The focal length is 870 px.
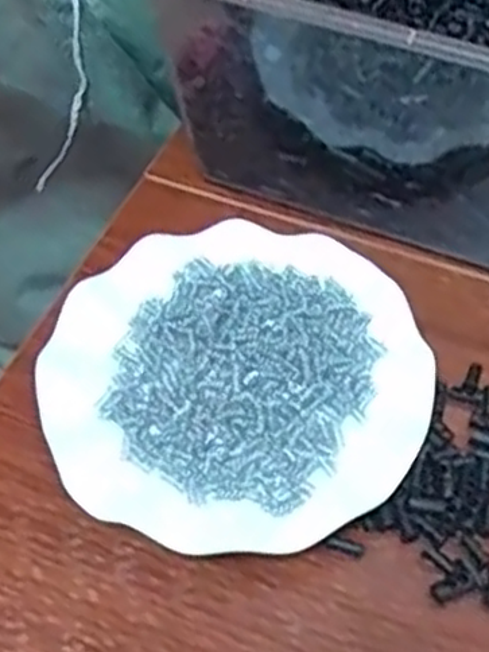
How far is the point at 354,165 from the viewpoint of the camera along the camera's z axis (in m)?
0.466

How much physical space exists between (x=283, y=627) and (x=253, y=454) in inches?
3.06

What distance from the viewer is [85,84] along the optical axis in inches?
21.77

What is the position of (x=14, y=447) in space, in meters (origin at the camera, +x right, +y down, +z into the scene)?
(-0.109, 0.058, 0.415)

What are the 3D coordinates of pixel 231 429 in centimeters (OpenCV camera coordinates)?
(-0.6, 4.8, 40.6)

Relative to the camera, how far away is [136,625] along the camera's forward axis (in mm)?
368

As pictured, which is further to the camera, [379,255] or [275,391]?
[379,255]

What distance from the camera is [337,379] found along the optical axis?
16.69 inches

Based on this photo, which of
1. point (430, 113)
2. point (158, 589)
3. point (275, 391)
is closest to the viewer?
point (158, 589)

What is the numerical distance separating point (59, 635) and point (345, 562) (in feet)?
0.417

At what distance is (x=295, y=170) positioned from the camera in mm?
488

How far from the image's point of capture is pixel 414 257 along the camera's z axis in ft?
1.601

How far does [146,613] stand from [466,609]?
0.455ft

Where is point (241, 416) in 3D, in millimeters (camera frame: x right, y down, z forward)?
(-1, 43, 409)

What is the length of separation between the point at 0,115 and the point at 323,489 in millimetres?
381

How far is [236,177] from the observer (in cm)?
51.5

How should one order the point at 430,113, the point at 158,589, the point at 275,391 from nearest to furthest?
the point at 158,589 < the point at 275,391 < the point at 430,113

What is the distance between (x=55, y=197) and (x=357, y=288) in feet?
1.224

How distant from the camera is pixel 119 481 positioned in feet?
1.269

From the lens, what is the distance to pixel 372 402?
0.419 meters

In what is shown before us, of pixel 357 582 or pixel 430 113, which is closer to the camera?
pixel 357 582

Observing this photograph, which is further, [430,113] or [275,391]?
[430,113]

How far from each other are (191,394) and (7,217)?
1.345 feet
